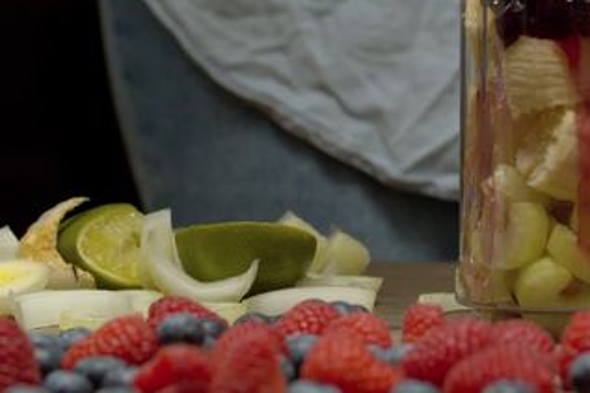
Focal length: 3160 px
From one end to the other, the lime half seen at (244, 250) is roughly 5 cm.
